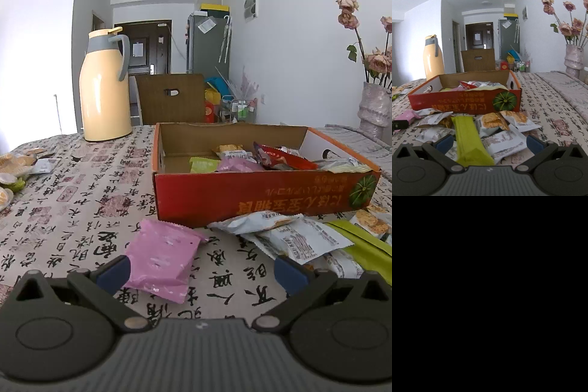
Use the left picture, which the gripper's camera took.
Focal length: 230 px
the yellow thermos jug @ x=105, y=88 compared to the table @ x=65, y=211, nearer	The table.
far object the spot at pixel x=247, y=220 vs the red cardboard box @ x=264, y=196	The red cardboard box @ x=264, y=196.
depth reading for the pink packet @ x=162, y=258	0.187 m.
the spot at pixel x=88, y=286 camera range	0.076 m.
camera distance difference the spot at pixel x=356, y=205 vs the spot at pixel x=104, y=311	0.215 m.
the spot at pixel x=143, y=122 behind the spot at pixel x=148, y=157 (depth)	0.692 m.
